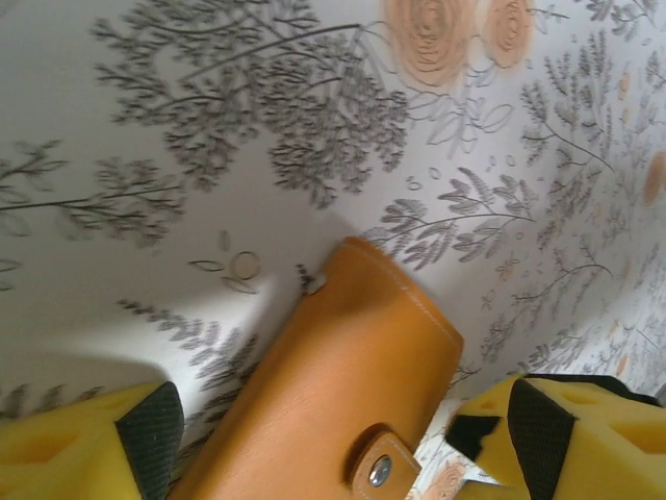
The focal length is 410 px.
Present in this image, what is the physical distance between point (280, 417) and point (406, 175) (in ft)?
0.26

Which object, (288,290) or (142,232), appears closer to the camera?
(142,232)

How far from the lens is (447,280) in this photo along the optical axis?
154 mm

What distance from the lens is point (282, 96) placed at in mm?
95

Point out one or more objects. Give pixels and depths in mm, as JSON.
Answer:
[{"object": "card holder", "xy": [343, 375], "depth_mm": 111}]

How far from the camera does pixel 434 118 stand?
12.9 cm

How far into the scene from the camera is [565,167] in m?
0.20

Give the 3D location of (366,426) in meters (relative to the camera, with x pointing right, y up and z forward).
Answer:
(0.009, -0.052, 0.119)

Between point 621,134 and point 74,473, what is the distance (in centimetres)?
28.4

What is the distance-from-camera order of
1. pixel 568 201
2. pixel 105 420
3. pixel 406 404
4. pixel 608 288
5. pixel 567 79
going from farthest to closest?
pixel 608 288
pixel 568 201
pixel 567 79
pixel 406 404
pixel 105 420

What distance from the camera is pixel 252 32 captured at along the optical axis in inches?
3.44

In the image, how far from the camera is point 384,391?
121 mm

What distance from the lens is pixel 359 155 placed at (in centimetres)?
11.4

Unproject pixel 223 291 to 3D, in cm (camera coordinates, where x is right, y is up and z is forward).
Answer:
(-2.7, -1.0, 9.7)

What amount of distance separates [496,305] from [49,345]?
6.56 inches

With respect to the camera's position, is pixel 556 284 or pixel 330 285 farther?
pixel 556 284

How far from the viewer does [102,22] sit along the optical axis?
0.07 m

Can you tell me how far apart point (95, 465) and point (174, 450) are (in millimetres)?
30
